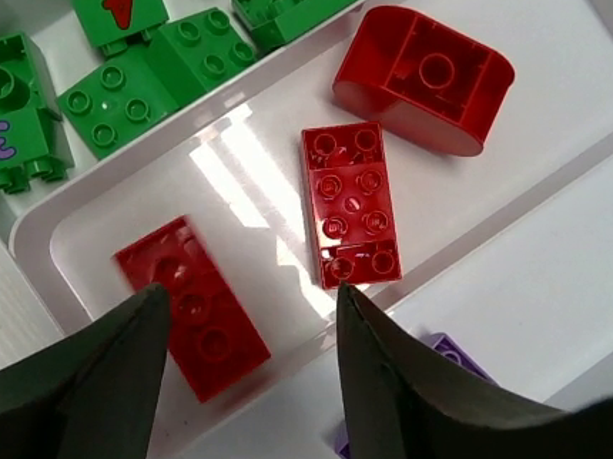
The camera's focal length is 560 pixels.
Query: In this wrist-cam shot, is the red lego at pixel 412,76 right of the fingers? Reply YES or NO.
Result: YES
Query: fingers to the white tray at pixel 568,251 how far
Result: 6.5 inches
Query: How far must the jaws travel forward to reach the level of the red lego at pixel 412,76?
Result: 3.6 inches
